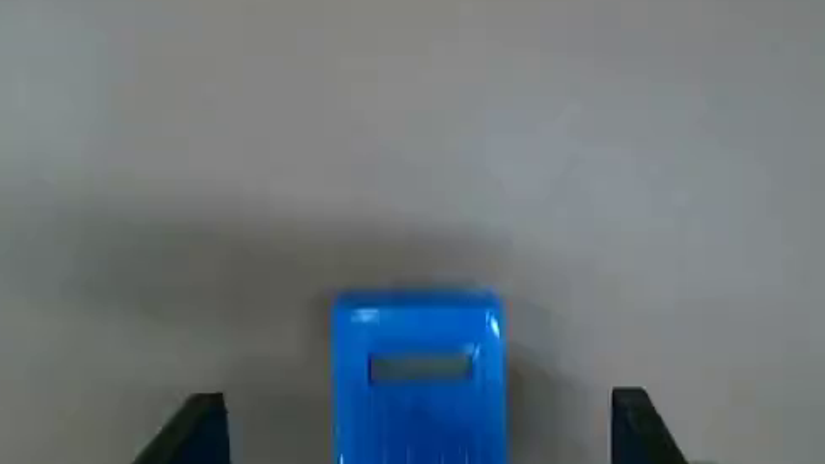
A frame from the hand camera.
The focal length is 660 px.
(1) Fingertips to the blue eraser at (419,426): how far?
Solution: 3.8cm
